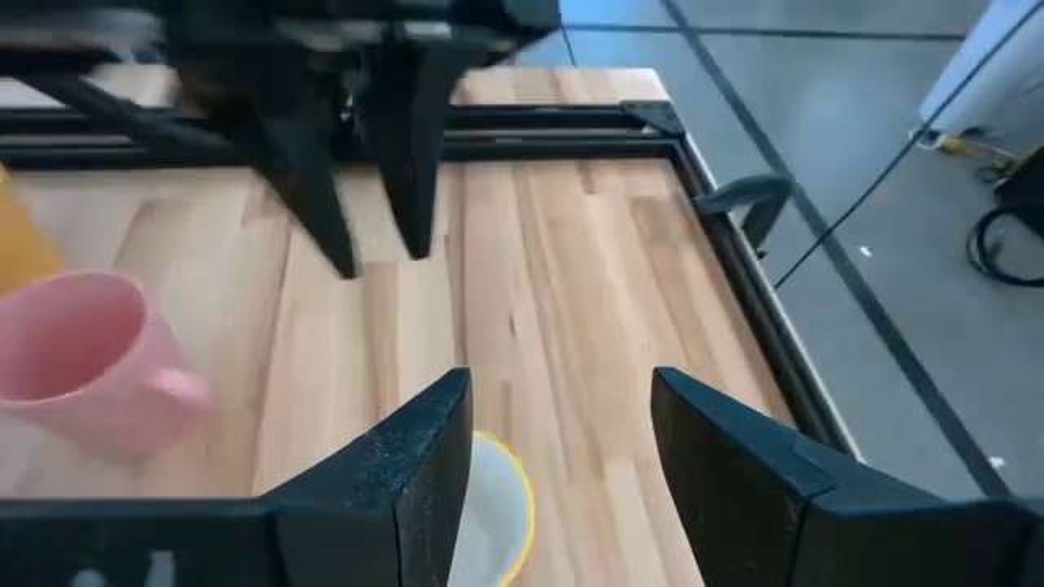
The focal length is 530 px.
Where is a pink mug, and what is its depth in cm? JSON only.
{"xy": [139, 392], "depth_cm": 29.1}
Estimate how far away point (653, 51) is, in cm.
251.7
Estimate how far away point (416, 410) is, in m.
0.085
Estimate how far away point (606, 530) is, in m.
0.342
